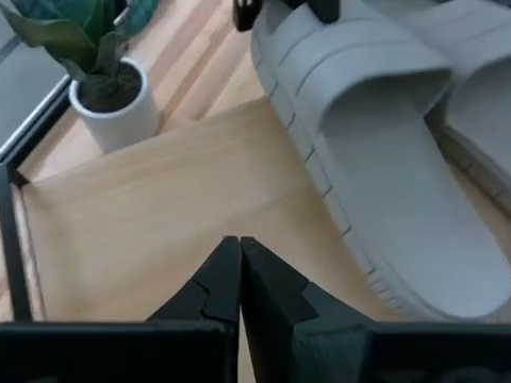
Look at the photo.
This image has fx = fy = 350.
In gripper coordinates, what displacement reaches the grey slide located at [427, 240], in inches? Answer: right 4.4 inches, down 1.4 inches and forward 3.1 inches
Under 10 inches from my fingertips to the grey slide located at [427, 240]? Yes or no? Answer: yes
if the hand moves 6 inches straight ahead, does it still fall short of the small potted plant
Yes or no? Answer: yes
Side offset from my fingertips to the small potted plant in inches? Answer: left 4.8 inches
